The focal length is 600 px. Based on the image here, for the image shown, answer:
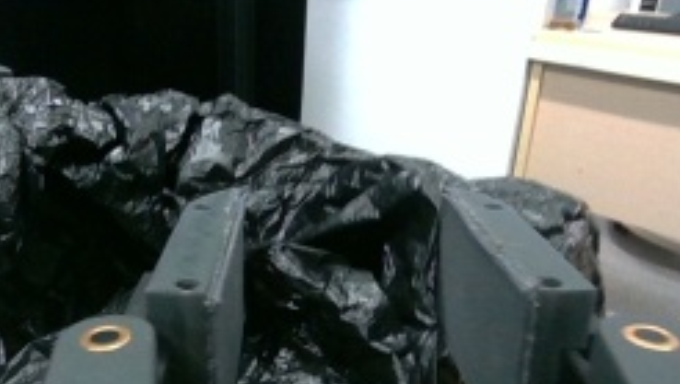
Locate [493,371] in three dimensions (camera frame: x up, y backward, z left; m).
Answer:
(-0.025, -0.085, -0.021)

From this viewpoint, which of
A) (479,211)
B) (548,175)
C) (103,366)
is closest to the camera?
(103,366)

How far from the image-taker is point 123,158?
0.204 meters

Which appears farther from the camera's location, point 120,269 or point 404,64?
point 404,64

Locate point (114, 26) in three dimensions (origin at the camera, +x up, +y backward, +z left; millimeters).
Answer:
(428, -1507, 581)

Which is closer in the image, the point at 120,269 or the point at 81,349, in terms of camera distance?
the point at 81,349

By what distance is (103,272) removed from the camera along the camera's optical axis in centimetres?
21.1

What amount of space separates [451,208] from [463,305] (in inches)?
0.62

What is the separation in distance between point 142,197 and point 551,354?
0.163 metres

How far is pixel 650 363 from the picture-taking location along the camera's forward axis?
0.066 metres

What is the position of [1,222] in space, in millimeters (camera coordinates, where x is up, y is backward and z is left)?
(-9, -170, 101)

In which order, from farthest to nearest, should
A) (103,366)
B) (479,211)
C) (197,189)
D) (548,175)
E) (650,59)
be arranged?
(548,175)
(650,59)
(197,189)
(479,211)
(103,366)

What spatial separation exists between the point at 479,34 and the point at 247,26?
23.77 inches

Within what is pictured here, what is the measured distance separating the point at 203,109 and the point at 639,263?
195.6 cm

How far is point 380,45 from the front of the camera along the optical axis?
1.744 m

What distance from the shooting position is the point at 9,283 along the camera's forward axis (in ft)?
0.588

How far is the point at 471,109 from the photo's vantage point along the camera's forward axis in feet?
5.330

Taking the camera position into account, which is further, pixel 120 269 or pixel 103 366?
pixel 120 269

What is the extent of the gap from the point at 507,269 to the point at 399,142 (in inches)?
68.43

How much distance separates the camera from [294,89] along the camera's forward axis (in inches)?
64.68

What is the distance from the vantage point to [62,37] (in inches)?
55.57

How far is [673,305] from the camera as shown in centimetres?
172.8

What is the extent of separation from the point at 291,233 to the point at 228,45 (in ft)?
4.949
